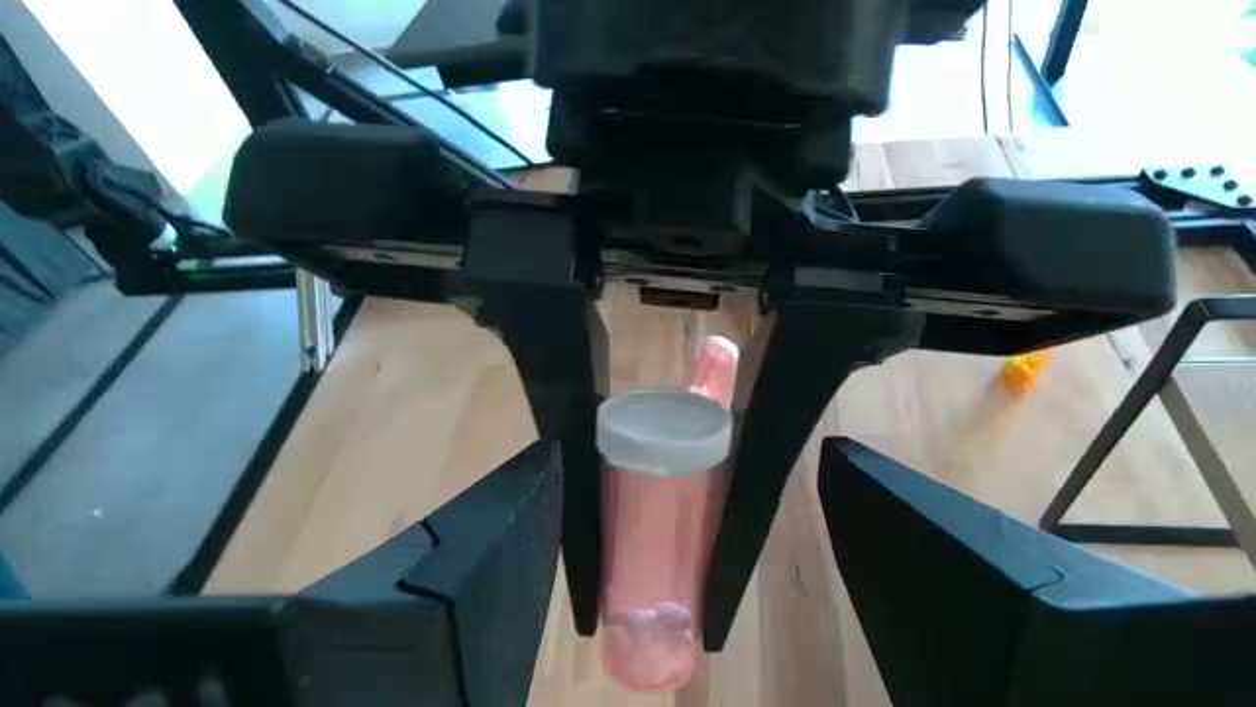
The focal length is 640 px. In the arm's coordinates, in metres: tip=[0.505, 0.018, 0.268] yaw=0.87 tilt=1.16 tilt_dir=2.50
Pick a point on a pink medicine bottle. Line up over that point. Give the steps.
Pink medicine bottle: pixel (658, 541)
Where the gripper would land: (719, 594)
Error right in the picture: about -0.012 m
Error up in the picture: about 0.006 m
Picture right, in the arm's axes = (cos(yaw), sin(yaw)) = (cos(0.87), sin(0.87)) = (0.645, 0.764)
Picture up, in the arm's axes = (-sin(yaw), cos(yaw)) = (-0.764, 0.645)
Move = error right * picture right + error up * picture up = -0.012 * (0.645, 0.764) + 0.006 * (-0.764, 0.645) = (-0.012, -0.005) m
New position = tip + move = (0.505, 0.018) + (-0.012, -0.005) = (0.493, 0.013) m
Distance to move = sqrt((-0.012)^2 + (-0.005)^2) = 0.013 m
Lined up to begin with (within 0.02 m)? 0.013 < 0.02, so yes
